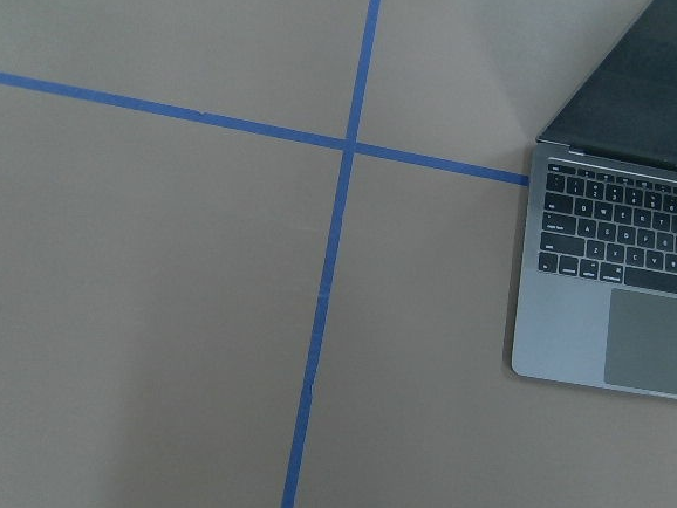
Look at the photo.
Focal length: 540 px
Find the depth of the surface at (622, 70). Round it.

Seen from the camera, the surface at (622, 70) lies at a depth of 40 cm.

Need depth of the surface at (16, 197) from the camera. Round it.

The surface at (16, 197) lies at roughly 46 cm from the camera.

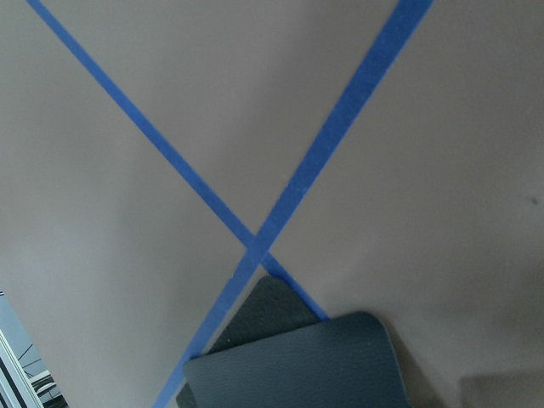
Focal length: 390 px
Find the depth of the surface at (236, 159). Round it.

Seen from the camera, the surface at (236, 159) lies at a depth of 20 cm.

Need depth of the surface at (68, 77) from the camera. Round it.

The surface at (68, 77) lies at roughly 28 cm from the camera.

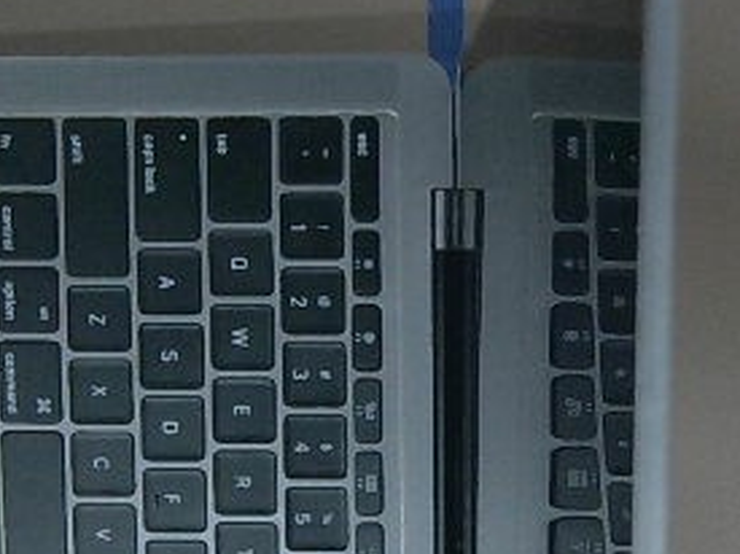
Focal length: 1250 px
Find the depth of the surface at (130, 531). Round it.

Seen from the camera, the surface at (130, 531) lies at a depth of 35 cm.

Need depth of the surface at (700, 383) from the camera. Round it.

The surface at (700, 383) lies at roughly 35 cm from the camera.

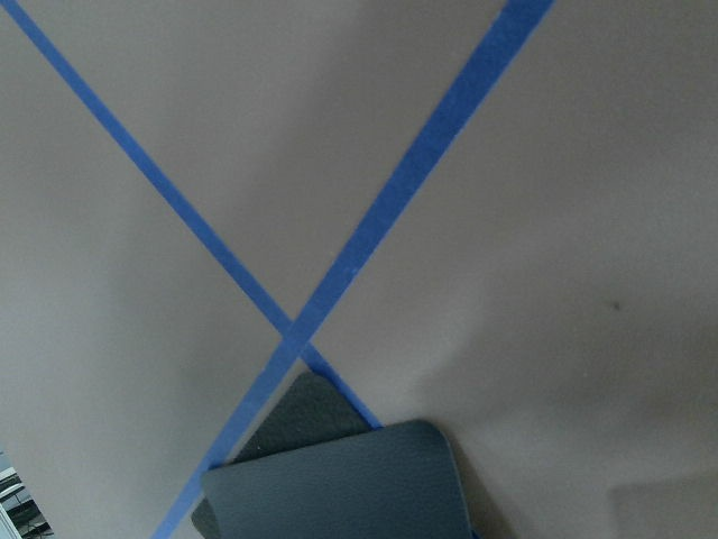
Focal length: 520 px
Find the depth of the surface at (477, 153). Round it.

Seen from the camera, the surface at (477, 153) lies at a depth of 15 cm.

Need depth of the surface at (139, 378) from the camera. Round it.

The surface at (139, 378) lies at roughly 30 cm from the camera.

